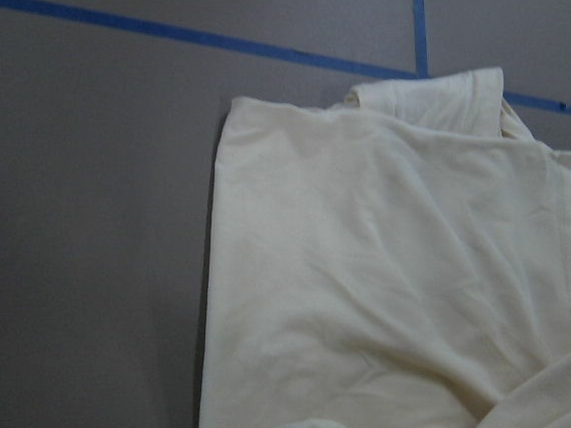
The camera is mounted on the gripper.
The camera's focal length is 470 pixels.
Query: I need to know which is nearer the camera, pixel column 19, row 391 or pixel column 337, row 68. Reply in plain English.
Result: Pixel column 19, row 391 is closer to the camera.
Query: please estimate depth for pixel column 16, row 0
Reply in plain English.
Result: Roughly 29.7 cm.
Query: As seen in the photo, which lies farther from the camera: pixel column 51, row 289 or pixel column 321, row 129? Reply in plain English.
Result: Pixel column 321, row 129 lies farther out.
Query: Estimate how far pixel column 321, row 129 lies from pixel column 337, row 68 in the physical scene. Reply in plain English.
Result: Looks like 5.6 cm.
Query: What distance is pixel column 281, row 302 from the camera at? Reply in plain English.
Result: 29.0 cm from the camera.
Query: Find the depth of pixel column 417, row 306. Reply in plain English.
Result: Its depth is about 30.9 cm.
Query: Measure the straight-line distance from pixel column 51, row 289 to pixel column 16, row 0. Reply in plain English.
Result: About 18.9 cm.
